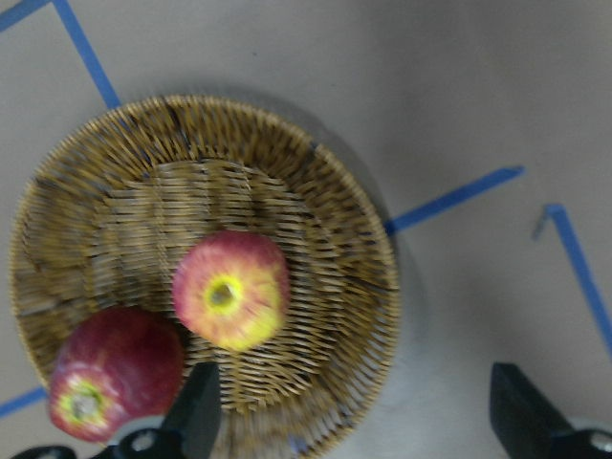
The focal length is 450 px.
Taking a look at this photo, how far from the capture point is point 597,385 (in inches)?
12.84

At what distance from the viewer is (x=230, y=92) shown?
29.6 cm

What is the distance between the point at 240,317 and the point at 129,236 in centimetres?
11.3

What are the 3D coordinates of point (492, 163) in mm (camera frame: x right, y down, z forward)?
(119, -44, 298)

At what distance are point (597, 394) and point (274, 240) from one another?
0.263 meters

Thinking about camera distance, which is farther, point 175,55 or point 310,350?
point 310,350

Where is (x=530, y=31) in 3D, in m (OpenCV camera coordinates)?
(0.136, -0.125, 0.279)

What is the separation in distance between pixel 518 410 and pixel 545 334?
235mm

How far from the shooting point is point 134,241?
12.42 inches

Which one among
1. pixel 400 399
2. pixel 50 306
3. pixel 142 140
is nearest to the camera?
pixel 142 140

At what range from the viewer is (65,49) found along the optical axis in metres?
0.295

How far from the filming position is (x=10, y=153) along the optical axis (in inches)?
12.35

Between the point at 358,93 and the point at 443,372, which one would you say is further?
the point at 443,372

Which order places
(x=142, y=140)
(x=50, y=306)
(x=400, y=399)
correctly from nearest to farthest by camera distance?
(x=142, y=140) → (x=50, y=306) → (x=400, y=399)

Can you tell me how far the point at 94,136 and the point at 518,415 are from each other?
273 millimetres

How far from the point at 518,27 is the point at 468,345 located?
218 millimetres

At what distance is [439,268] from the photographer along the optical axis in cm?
31.5

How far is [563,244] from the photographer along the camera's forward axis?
0.307 m

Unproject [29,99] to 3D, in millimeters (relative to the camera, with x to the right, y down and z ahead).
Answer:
(-195, -89, 304)

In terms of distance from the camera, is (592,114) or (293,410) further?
(293,410)

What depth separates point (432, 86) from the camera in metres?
0.289

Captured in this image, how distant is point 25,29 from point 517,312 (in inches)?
15.31

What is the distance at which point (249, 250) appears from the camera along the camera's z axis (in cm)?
26.5
